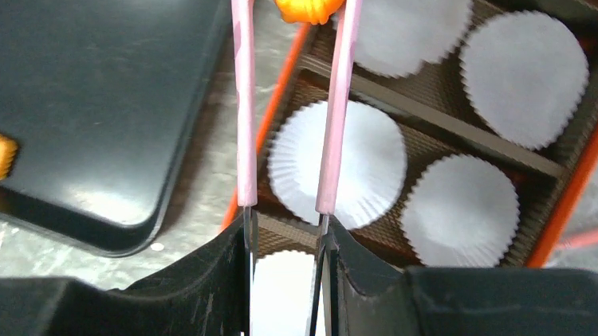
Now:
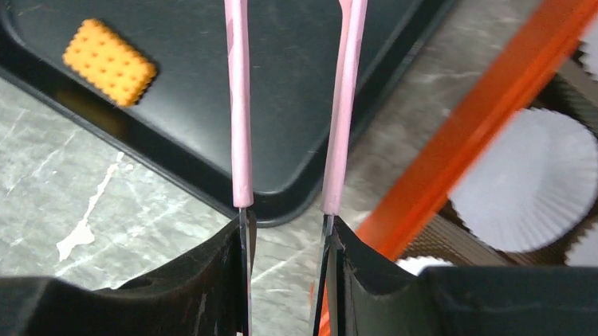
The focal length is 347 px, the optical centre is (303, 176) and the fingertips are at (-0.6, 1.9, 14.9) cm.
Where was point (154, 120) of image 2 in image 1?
[28, 187]
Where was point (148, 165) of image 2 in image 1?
[29, 226]
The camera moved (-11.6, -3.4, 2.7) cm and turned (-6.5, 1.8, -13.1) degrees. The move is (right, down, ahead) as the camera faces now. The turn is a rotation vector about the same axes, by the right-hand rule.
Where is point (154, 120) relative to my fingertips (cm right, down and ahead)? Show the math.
In image 1: (28, 187)
Lens distortion: small
Without the rotation = (28, 187) rotated by (6.5, -1.8, 13.1) degrees = (15, 81)
Parallax in x = 15 − 154 = -139 px
Pixels from centre = 15 − 303 = -288 px
Depth = (focal length × move right − pixels from centre × move ahead) / parallax = (347 × (-11.6) − (-288) × 2.7) / (-139) = (-4025.2 − (-777.6)) / (-139) = -3247.6 / (-139) = 23.4 cm
Right of the camera = (x − centre x) × depth / focal length = (154 − 303) × 23.4 / 347 = -10.0 cm
Down from the camera = (y − centre y) × depth / focal length = (120 − 176) × 23.4 / 347 = -3.8 cm
Offset = (right, down, depth) − fingertips = (-10.0, -3.8, 23.4) − (-0.6, 1.9, 14.9) = (-9.4, -5.7, 8.5) cm
If I closed now, would that point be between the fingertips? no
